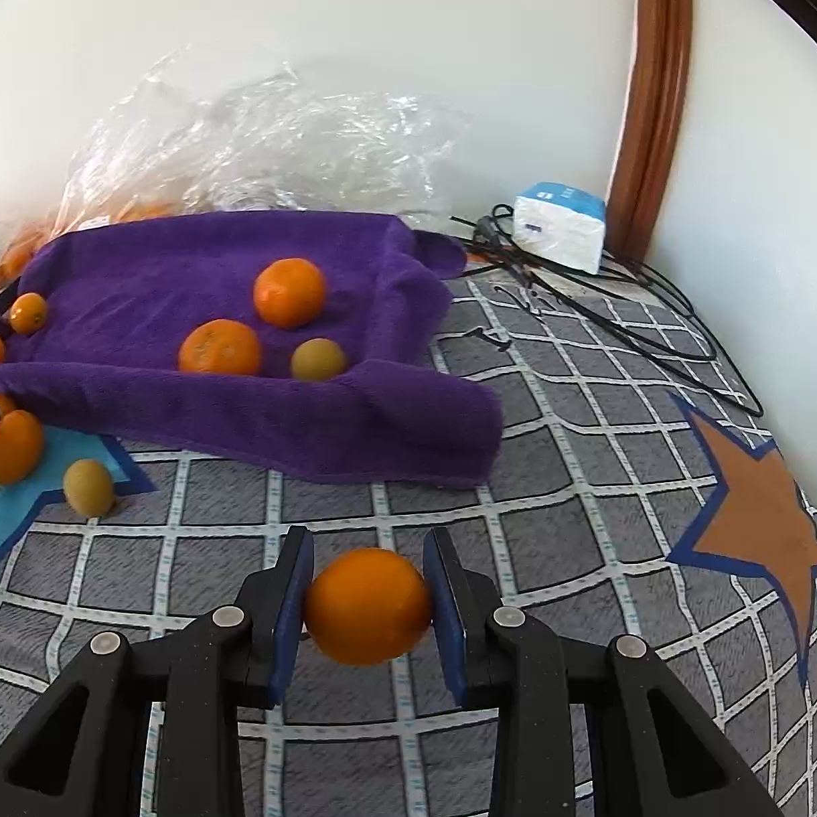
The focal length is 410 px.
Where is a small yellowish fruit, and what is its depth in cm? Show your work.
Location: (317, 360)
Edges: (290, 359), (345, 359)
Span in the image = 345 - 290 = 55 px
True span ~ 2.6 cm
Depth = focal length * true span / span in the image = 410 * 2.6 / 55 = 19.4 cm
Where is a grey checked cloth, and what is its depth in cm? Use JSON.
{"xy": [369, 756], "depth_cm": 9.8}
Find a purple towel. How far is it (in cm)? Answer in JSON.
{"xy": [127, 290], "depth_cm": 26.8}
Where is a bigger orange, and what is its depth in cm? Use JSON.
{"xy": [220, 345], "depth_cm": 17.6}
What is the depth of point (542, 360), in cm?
22.4
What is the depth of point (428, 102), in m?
0.277
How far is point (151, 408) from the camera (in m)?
0.164
